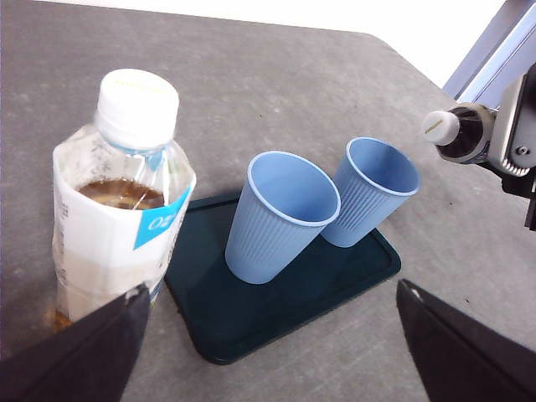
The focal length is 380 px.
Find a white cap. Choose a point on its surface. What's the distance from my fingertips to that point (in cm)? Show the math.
Where the fingertips would meet: at (277, 292), depth: about 12.3 cm
White cap: at (138, 102), depth: about 14.8 cm
Ahead = object depth - fingertip depth = 14.8 - 12.3 = 2.5 cm
Right of the fingertips: about -5.3 cm
Down from the fingertips: about -6.8 cm
Straight-line distance = sqrt(ahead^2 + right^2 + down^2) = sqrt(2.5^2 + (-5.3)^2 + (-6.8)^2) = 9.0 cm
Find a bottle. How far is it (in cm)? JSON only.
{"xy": [126, 177], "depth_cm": 16.3}
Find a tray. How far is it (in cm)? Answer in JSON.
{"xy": [233, 316], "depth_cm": 33.5}
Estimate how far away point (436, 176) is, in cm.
64.5
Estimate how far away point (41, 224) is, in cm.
33.1
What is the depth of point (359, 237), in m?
0.430
